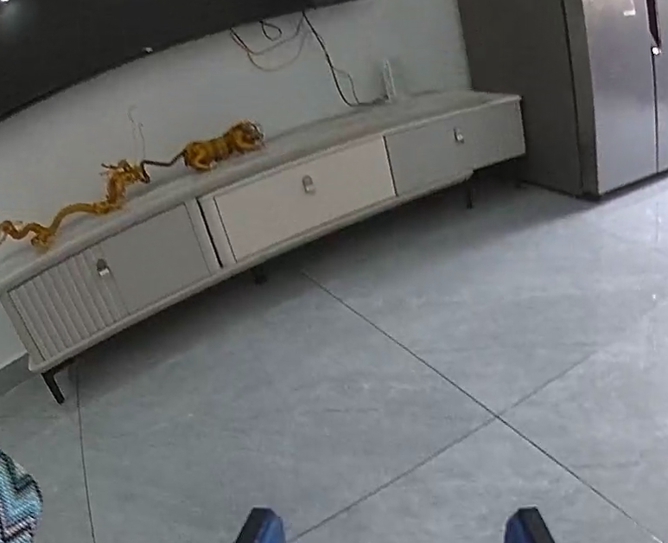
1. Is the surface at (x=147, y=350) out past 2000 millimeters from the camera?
no
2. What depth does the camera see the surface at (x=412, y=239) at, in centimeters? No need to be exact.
about 171 centimeters
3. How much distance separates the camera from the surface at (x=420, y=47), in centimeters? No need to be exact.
about 189 centimeters
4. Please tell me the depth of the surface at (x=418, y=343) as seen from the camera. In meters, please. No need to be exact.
about 1.18 meters
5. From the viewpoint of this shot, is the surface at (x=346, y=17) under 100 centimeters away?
no
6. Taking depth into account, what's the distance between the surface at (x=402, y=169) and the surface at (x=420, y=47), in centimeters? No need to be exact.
about 59 centimeters
